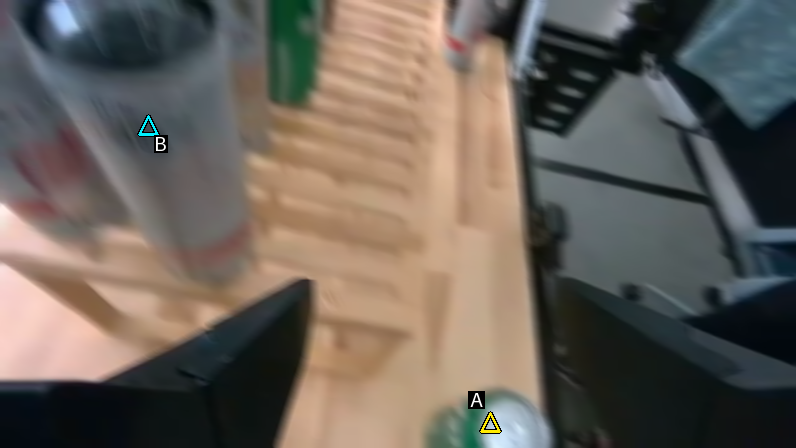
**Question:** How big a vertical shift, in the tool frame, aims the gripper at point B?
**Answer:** Up: 4.3cm

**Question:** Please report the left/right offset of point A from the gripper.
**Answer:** Right: 5.4cm

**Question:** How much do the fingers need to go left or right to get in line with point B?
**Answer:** Left: 8.9cm

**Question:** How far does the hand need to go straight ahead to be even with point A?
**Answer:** Roughly 12.7cm

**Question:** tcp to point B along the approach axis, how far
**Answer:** Roughly 3.2cm

